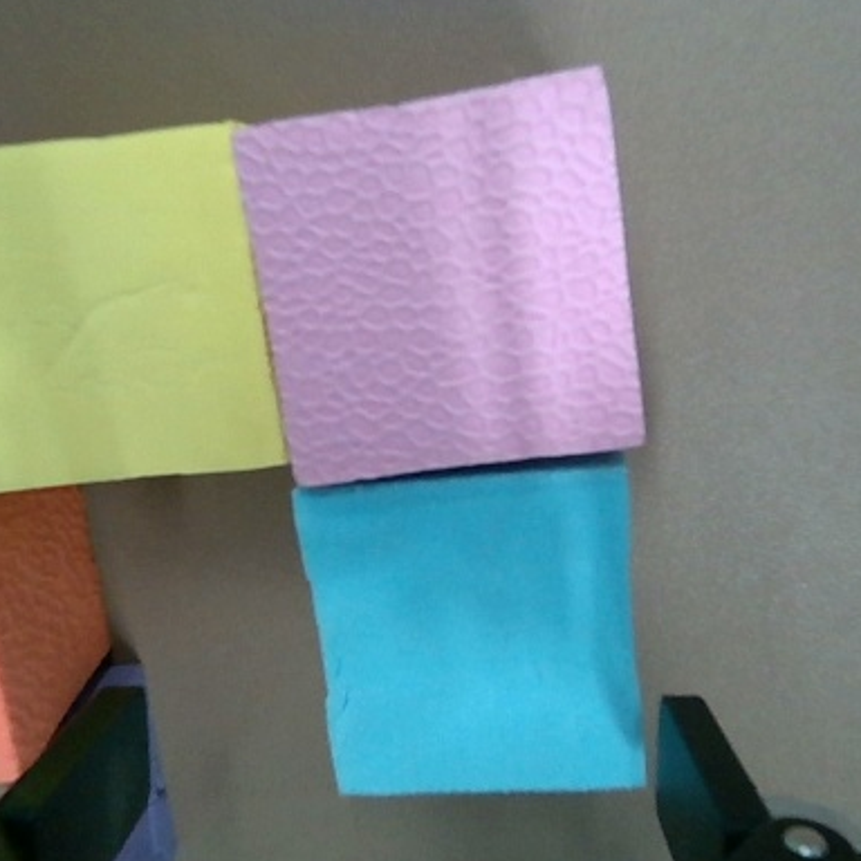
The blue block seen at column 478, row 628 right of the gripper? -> Yes.
